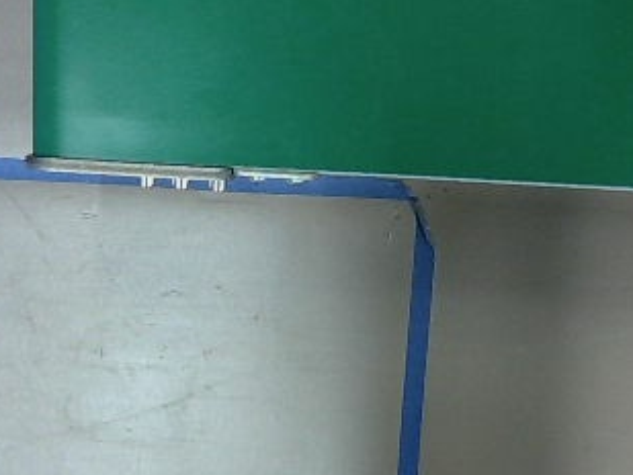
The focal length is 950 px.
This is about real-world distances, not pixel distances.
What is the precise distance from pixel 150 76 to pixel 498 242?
180 millimetres

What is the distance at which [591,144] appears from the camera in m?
0.373

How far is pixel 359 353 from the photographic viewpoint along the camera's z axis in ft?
1.492

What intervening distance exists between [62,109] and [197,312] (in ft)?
0.407

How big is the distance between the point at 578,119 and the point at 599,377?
0.476 feet

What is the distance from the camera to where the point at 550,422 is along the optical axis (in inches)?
18.02

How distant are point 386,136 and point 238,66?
0.207 ft

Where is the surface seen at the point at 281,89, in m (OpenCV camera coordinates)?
(-0.013, -0.057, 0.372)

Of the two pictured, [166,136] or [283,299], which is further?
[283,299]

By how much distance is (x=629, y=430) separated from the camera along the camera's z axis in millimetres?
458

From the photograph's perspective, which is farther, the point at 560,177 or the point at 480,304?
the point at 480,304

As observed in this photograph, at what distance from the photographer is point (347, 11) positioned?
1.210 ft

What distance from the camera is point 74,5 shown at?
369 mm

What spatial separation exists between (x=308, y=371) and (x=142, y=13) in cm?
18.5

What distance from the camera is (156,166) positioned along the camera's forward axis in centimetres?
37.5

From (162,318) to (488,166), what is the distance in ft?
0.576

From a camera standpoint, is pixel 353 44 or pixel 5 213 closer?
pixel 353 44

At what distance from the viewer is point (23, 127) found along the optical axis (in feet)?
1.455

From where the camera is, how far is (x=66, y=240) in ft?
1.477

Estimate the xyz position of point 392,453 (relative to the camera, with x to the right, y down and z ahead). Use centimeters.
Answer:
(3.7, 10.6, 46.1)

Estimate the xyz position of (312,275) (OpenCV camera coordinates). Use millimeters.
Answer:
(-2, 18, 451)
